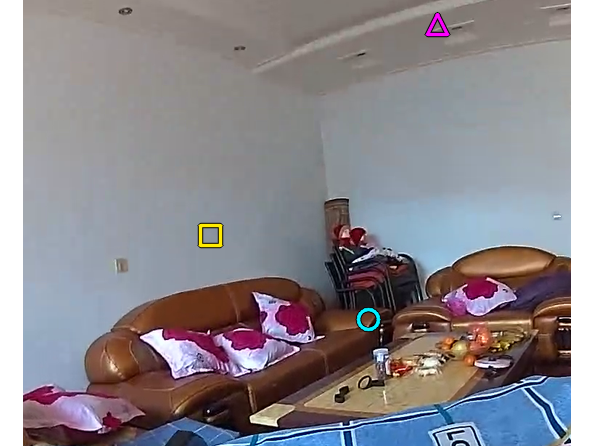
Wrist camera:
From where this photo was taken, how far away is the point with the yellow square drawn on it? 3.42 meters
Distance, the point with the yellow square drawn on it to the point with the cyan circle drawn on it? 1.38 meters
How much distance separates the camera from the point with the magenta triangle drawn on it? 3.43 meters
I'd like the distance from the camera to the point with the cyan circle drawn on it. 3.32 meters
